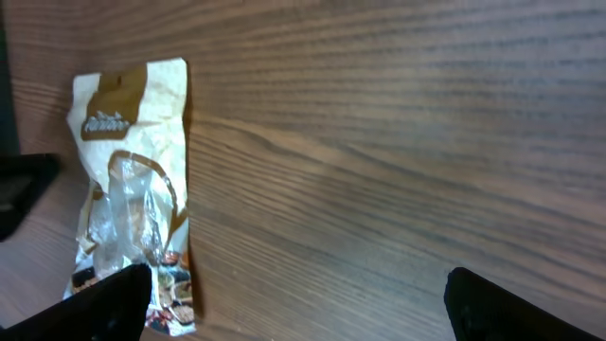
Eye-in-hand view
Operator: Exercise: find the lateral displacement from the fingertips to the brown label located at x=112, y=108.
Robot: 6.3 inches left
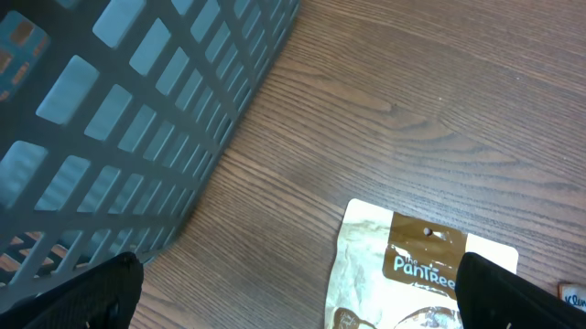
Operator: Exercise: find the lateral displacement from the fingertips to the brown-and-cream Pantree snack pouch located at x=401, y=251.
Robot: 3.8 inches right
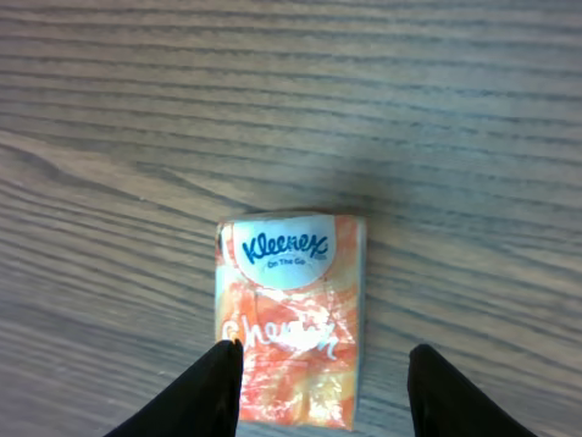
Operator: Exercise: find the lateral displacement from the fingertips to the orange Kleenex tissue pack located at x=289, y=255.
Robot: 0.5 inches left
